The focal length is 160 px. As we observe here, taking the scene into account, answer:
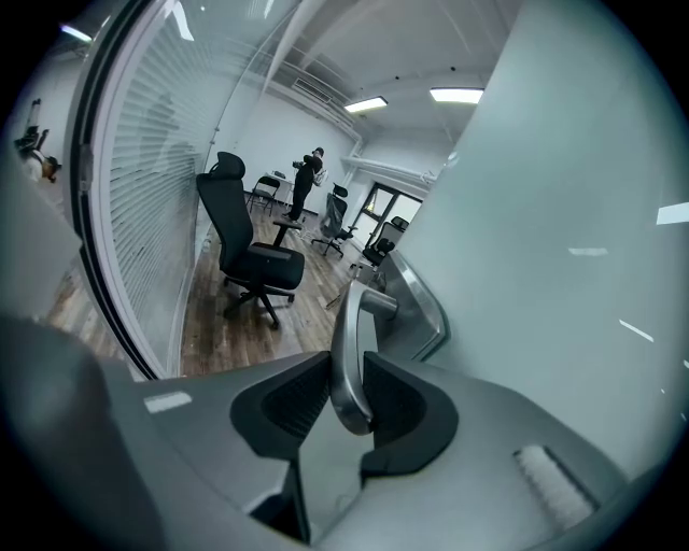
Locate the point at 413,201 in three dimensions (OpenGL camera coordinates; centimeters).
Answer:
(139.4, 144.3, -312.3)

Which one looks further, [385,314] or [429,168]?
[429,168]

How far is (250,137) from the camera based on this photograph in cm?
240.0

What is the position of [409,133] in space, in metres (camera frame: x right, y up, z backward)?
(1.345, 2.964, -2.777)

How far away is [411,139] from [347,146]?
162.6 cm

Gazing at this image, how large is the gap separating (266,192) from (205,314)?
265.1cm

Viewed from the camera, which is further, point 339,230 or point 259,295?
point 339,230

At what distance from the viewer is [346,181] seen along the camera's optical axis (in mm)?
4009

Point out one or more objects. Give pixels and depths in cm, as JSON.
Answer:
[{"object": "distant person", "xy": [306, 180], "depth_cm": 267.9}]

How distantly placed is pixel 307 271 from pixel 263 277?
1098mm

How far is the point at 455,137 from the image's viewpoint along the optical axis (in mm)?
2096

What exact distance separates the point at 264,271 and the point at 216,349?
0.598 meters

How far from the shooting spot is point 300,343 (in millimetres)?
1187

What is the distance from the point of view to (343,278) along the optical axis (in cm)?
236.2

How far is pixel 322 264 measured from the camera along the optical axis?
238.6 centimetres

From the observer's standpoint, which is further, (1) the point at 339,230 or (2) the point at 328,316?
(1) the point at 339,230

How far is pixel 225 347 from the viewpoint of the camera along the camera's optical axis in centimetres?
84.6

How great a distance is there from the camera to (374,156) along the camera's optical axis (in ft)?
11.416
